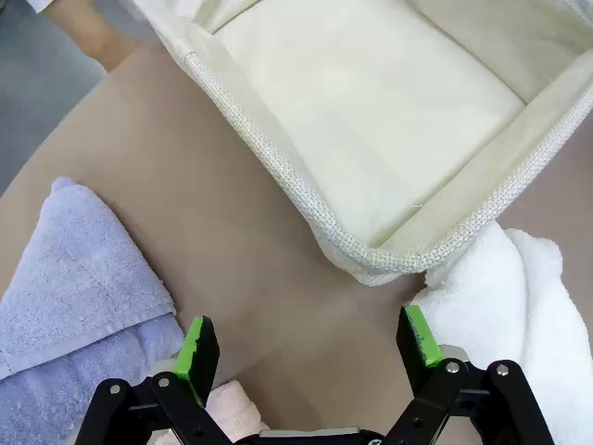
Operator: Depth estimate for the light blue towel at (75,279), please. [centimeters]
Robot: 19
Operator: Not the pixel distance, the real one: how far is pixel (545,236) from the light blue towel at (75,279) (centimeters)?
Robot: 35
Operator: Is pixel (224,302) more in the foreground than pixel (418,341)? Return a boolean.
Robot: False
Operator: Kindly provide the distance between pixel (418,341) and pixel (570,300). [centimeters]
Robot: 13
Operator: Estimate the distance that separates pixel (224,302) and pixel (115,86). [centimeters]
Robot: 25
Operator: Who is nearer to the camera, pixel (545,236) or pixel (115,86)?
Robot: pixel (545,236)
